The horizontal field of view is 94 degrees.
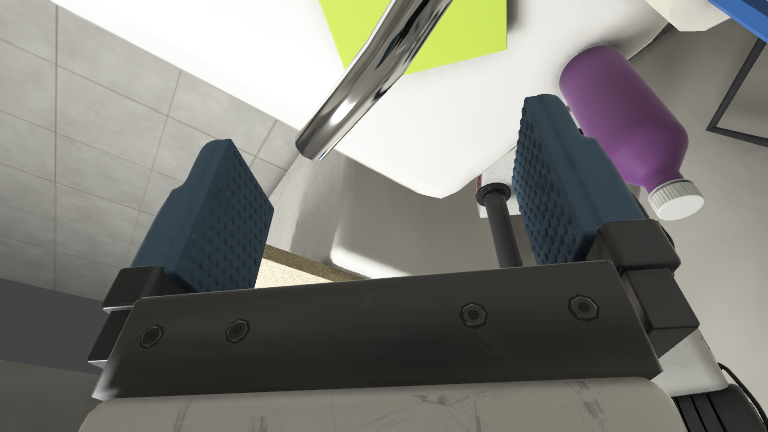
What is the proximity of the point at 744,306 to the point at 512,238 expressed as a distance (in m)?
0.586

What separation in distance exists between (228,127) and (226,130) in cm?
2.2

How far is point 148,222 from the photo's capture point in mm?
2177

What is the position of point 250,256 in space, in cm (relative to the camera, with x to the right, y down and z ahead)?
(-4.6, 1.4, 12.5)

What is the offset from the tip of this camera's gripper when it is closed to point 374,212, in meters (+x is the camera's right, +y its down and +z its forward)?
(-0.025, 0.010, 0.884)

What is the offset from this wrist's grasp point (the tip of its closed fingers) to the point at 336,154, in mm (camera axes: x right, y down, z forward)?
(-156, -184, 1063)

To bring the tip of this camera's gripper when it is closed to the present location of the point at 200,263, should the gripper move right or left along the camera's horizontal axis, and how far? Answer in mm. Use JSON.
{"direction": "left", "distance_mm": 49}

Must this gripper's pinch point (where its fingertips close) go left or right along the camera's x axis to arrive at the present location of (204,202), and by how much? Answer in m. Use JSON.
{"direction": "left", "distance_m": 0.050}

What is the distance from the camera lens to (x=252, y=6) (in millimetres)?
389

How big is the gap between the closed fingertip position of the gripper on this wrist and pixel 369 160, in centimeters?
44.2

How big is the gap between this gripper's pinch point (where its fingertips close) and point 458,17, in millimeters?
309

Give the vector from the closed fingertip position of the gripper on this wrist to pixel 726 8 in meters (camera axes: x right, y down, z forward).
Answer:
(0.232, -0.120, 0.113)

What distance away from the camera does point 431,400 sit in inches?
2.13

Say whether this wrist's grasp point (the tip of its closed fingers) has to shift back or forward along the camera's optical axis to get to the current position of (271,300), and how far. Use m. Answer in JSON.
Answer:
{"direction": "back", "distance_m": 0.060}

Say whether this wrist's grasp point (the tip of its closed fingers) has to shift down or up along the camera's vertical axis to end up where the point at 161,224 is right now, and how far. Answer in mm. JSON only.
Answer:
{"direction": "down", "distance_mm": 22}

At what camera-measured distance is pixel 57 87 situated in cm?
148.4

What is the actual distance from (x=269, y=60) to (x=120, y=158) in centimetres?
178.2

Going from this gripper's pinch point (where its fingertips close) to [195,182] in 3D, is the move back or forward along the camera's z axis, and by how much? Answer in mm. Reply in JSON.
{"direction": "back", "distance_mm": 22}

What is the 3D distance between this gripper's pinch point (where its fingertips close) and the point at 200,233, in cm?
6.3

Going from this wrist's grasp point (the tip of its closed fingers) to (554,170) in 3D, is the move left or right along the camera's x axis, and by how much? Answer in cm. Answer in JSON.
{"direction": "right", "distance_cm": 4.4}
